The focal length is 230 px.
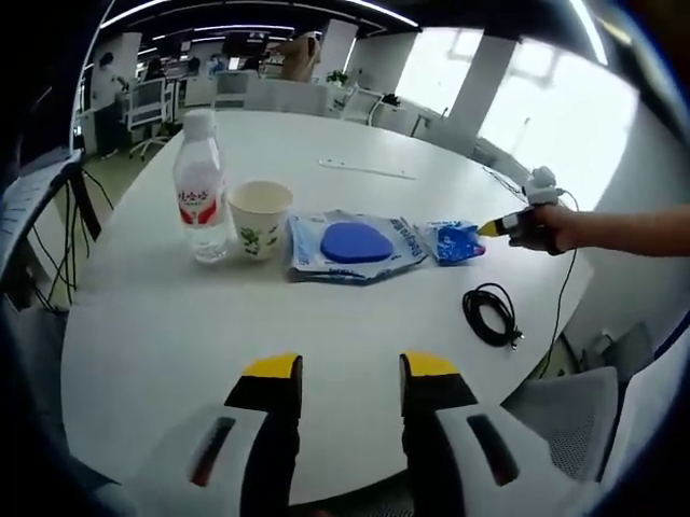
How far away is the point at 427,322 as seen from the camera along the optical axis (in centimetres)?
27.6

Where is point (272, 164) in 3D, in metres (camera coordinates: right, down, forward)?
(-0.178, -0.207, 0.456)

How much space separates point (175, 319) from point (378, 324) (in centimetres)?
23.0

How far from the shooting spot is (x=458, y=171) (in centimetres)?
92.2

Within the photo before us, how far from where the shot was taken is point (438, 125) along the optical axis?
1.619 metres

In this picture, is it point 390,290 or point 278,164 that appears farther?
point 278,164

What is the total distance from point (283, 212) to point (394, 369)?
0.204 meters

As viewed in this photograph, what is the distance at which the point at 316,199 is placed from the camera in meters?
0.400

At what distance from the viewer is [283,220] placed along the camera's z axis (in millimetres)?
240

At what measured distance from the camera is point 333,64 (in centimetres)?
404.3

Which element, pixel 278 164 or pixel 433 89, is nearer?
pixel 278 164

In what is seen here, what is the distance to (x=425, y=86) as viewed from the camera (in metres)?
3.045

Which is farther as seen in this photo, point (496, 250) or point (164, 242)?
point (496, 250)

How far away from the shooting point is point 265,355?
19.2 centimetres

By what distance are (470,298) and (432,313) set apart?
3.38 inches

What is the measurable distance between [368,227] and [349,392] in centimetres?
24.5

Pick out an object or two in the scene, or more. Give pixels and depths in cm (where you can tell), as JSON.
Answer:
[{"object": "white round table", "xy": [162, 366]}, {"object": "small blue packet", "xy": [453, 240], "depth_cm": 38.4}, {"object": "coiled black cable", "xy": [492, 315]}]

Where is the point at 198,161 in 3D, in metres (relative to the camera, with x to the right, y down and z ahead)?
(-0.139, -0.087, 0.158)
